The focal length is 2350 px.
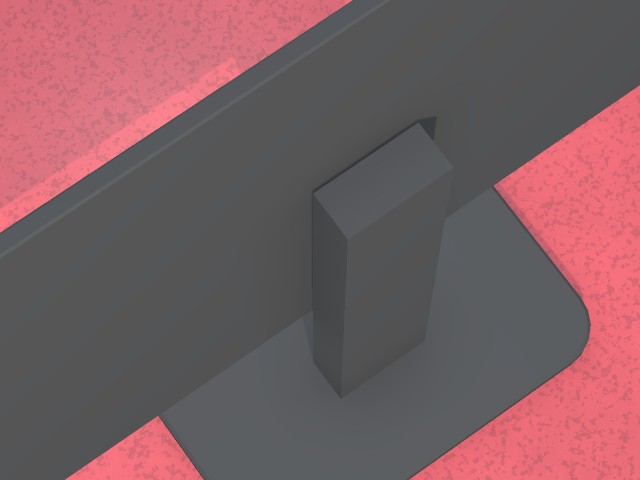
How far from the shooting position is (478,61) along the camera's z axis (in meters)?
0.985

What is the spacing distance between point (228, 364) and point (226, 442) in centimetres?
9.8

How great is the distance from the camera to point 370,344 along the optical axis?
3.854 ft

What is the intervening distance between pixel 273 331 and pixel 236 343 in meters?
0.031

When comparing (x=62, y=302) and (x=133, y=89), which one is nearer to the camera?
(x=62, y=302)

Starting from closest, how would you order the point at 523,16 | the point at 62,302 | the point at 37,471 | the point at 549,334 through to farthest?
the point at 62,302
the point at 523,16
the point at 37,471
the point at 549,334

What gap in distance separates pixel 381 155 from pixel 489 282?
279mm

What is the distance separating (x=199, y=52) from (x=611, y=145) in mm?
234

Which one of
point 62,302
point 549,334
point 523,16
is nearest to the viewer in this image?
point 62,302

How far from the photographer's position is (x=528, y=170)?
1.290 meters

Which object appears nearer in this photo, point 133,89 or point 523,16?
point 523,16

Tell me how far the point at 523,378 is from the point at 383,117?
0.313 meters

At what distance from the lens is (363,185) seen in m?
0.990

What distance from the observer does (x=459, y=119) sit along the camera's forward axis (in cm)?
104.0

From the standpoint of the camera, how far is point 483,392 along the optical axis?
124.0 cm

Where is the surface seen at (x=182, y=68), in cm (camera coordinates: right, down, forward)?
(-7.6, -9.5, 130.8)

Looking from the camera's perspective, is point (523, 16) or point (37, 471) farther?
point (37, 471)

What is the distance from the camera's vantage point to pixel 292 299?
1118 millimetres

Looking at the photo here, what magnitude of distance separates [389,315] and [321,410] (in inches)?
4.29

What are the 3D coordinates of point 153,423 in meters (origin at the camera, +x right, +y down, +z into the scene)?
(-0.088, 0.097, 1.245)

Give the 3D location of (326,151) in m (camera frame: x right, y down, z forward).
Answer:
(0.003, -0.036, 0.957)

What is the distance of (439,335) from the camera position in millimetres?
1250

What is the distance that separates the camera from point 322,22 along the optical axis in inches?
33.44
